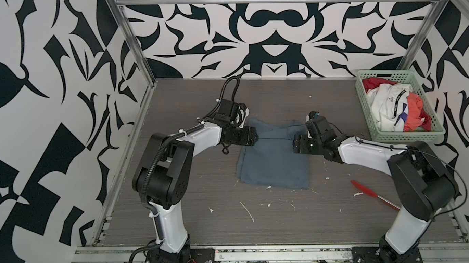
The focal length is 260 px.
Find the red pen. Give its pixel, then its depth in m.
(355, 183), 0.889 m
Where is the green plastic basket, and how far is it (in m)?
(400, 95), 1.052 m
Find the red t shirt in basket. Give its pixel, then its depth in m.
(417, 119), 0.999 m
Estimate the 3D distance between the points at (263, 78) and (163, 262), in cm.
85.0
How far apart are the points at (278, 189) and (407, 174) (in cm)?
48.8
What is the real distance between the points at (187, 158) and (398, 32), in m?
1.017
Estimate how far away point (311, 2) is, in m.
0.993
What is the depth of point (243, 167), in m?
0.922
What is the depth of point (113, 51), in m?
0.960
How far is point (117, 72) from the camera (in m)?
1.007
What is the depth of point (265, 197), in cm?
87.9
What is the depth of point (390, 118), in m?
0.993
